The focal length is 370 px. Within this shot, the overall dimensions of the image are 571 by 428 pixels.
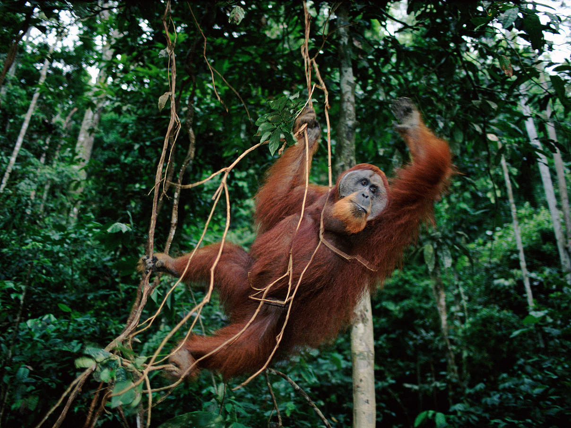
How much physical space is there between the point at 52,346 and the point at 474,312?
7248 mm

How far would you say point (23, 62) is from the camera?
5.31 meters

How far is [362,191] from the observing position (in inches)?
88.1

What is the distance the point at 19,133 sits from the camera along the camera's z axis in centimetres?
685

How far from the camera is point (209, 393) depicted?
11.0 ft

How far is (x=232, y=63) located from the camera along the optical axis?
3.54m

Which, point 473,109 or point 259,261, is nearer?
point 259,261

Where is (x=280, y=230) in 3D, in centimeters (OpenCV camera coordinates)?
(-3, 10, 233)

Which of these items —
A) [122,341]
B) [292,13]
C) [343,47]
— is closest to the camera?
[122,341]

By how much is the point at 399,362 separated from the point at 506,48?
6321 millimetres

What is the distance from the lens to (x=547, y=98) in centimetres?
280

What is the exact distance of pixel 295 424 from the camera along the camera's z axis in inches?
134

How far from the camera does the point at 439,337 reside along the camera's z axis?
716 cm

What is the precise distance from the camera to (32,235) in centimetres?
346

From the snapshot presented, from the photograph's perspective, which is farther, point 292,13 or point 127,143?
point 127,143

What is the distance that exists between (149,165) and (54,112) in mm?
4688

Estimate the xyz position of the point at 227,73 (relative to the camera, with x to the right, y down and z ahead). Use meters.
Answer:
(-0.59, -1.41, 3.75)

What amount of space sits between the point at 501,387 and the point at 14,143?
8743mm

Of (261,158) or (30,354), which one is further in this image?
(261,158)

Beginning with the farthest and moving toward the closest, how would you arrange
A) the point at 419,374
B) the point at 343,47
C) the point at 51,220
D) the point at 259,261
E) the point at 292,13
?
the point at 419,374 → the point at 51,220 → the point at 292,13 → the point at 343,47 → the point at 259,261

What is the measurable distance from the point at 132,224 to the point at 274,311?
4.36 feet

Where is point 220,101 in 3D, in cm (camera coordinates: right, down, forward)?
(-39, -68, 228)

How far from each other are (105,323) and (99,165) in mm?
1959
